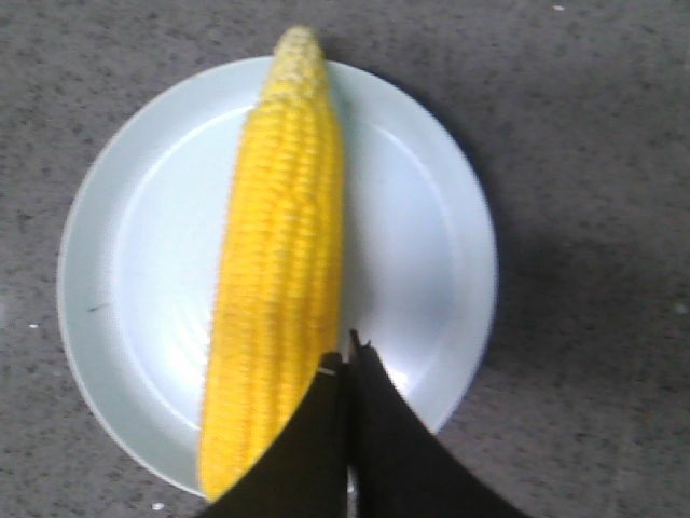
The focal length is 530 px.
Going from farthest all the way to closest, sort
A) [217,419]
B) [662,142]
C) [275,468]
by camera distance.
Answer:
1. [662,142]
2. [217,419]
3. [275,468]

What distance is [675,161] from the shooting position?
21.1cm

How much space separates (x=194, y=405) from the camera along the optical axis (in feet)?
0.757

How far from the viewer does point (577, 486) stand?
0.213 meters

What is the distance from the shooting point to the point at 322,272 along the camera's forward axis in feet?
0.629

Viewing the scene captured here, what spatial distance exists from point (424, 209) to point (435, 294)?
0.035 meters

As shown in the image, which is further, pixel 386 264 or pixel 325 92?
pixel 386 264

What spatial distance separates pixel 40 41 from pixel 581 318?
0.275m

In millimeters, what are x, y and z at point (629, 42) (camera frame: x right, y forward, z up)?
(115, 215, 82)

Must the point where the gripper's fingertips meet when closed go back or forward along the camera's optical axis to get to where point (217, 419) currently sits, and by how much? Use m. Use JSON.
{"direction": "forward", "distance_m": 0.069}

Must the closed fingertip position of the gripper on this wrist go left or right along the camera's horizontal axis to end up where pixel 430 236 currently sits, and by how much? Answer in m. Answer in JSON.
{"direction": "right", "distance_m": 0.034}

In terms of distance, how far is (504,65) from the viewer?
221 millimetres

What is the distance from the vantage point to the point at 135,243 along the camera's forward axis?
0.241 m

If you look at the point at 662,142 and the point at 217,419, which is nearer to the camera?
the point at 217,419

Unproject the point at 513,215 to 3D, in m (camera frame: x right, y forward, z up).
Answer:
(0.071, 0.219, 0.013)

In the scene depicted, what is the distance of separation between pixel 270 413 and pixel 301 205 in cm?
7.3

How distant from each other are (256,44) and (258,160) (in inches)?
3.00

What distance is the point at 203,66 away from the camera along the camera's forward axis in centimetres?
24.2

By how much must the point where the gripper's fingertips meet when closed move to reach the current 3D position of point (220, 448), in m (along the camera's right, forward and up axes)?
(-0.045, 0.068, -0.038)

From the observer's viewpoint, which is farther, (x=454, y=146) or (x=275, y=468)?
(x=454, y=146)

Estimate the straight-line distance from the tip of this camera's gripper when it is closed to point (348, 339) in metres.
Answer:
0.109

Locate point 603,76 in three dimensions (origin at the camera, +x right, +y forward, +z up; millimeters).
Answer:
(105, 216, 69)

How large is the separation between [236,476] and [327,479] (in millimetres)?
128

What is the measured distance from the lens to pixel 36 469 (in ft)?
0.819

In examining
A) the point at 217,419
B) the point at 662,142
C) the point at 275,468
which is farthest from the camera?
the point at 662,142

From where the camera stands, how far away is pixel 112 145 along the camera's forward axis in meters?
0.226

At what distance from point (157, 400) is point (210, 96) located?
0.435 feet
